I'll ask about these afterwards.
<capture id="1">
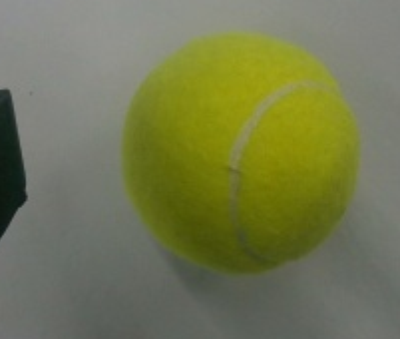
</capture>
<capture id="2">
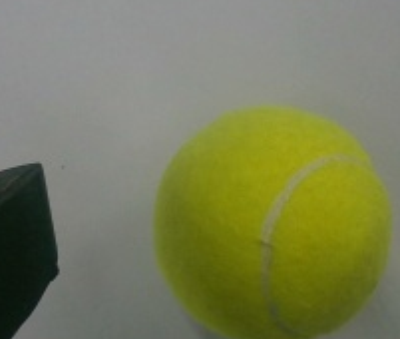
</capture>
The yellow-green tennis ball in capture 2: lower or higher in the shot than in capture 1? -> lower
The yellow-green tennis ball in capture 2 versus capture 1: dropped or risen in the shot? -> dropped
